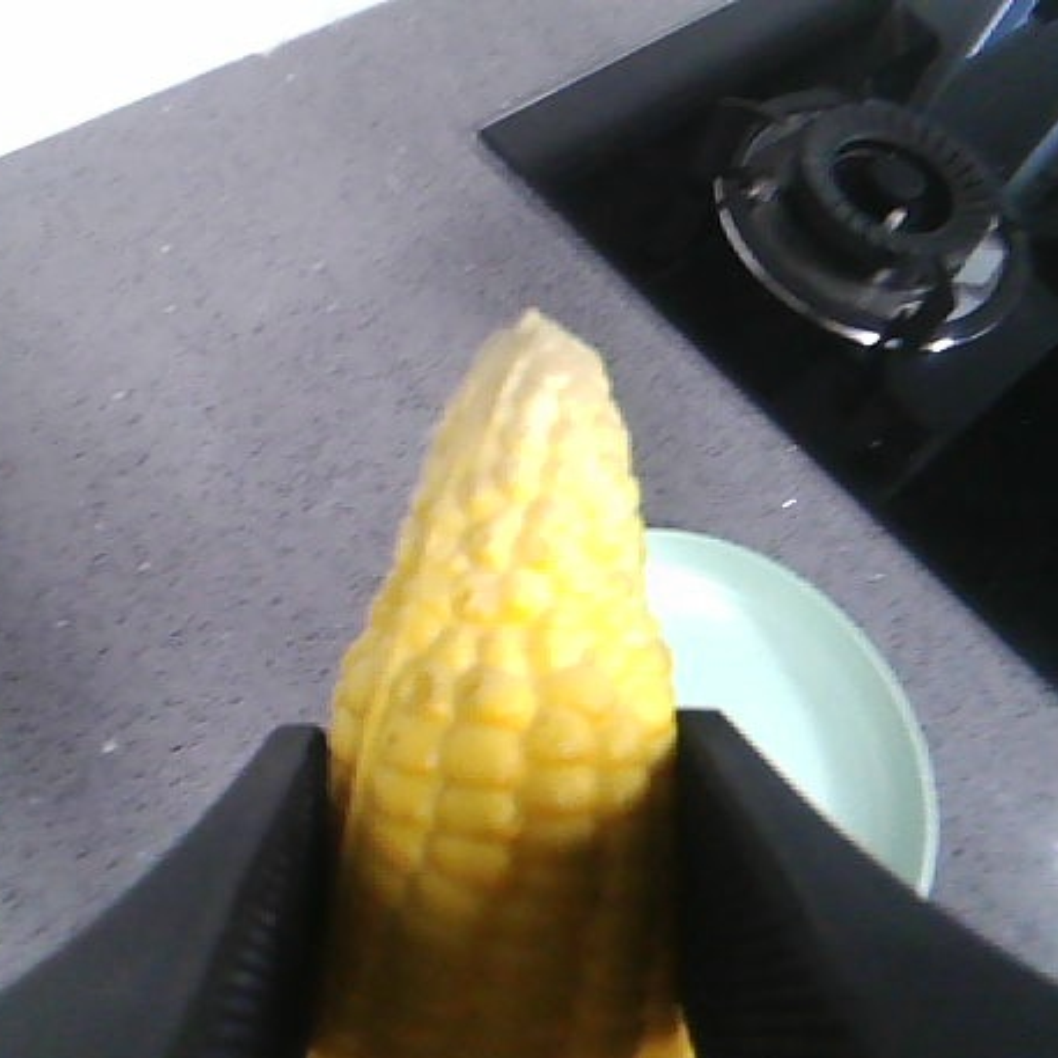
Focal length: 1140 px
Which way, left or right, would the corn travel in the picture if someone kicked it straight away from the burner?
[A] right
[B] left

[B] left

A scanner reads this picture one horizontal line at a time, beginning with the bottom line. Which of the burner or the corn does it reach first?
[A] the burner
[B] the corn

[B] the corn

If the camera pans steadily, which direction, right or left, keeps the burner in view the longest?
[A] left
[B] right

[B] right

